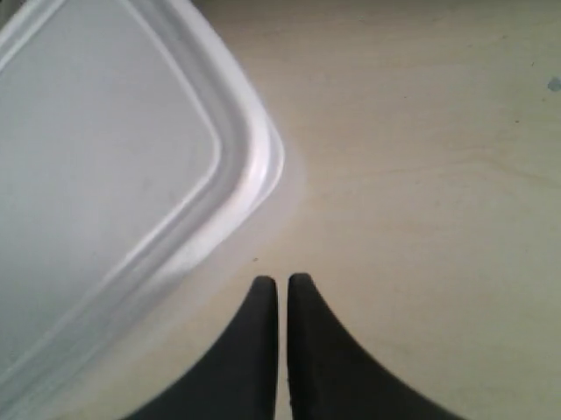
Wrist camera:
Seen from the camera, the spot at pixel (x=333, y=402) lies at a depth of 63 millimetres.
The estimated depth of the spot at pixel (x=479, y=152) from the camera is 161 millimetres.
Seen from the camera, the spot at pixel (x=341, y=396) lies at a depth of 64 millimetres.
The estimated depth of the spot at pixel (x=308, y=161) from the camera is 187 millimetres.
